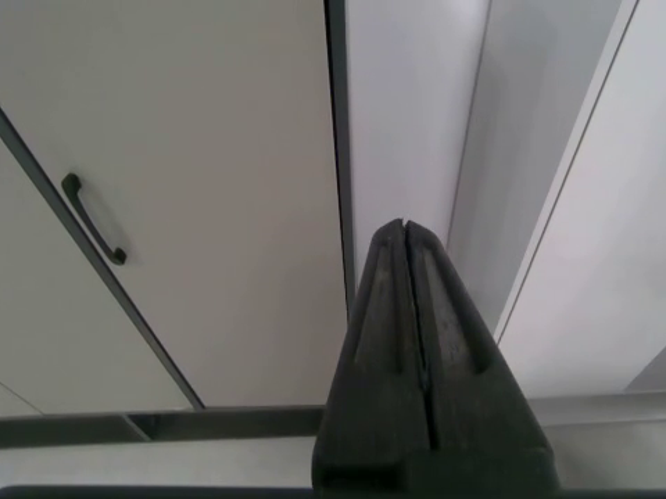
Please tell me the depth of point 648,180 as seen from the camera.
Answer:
15.2 in
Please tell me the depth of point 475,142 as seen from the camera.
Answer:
25.7 in
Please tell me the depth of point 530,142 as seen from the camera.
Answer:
17.3 in
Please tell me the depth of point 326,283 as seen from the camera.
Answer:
19.7 in
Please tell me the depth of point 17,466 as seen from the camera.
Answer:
35.6 in
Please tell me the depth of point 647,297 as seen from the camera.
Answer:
20.9 in
